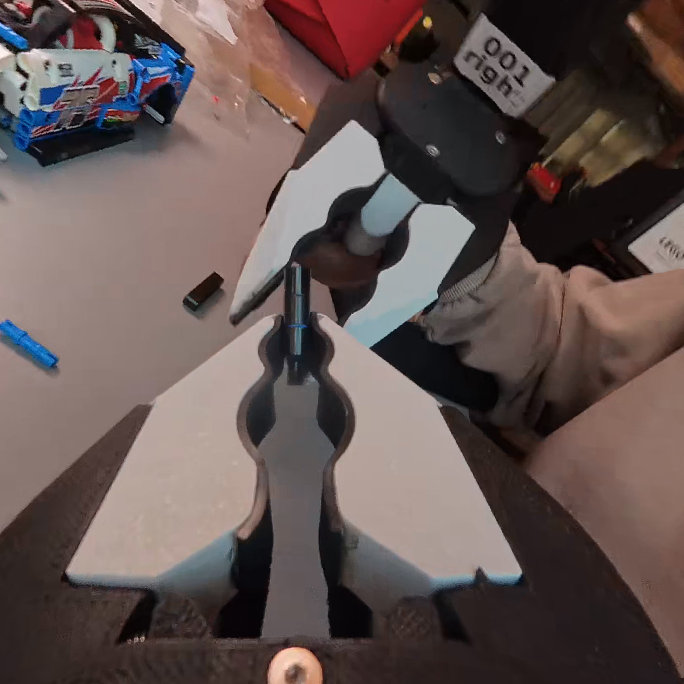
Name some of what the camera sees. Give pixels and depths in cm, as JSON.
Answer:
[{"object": "loose blue pin", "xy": [27, 344], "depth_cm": 16.5}, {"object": "black lego beam", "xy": [294, 332], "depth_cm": 13.3}]

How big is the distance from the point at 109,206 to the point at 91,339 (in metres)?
0.109

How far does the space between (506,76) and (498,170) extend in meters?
0.037

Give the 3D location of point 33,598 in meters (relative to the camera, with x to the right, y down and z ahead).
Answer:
(-0.041, 0.034, 0.056)

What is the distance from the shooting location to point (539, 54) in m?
0.193

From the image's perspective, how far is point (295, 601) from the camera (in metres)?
0.175

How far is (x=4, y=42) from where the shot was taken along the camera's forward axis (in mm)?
221

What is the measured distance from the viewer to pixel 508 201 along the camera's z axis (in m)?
0.220

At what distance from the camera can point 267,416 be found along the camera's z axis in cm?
10.8

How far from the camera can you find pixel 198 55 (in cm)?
45.9

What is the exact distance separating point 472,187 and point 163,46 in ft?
0.961

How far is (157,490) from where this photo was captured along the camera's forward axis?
7.3 centimetres

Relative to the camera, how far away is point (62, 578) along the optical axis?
59 mm

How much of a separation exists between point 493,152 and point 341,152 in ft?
0.244

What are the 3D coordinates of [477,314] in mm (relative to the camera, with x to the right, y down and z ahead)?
(93, -18, 343)
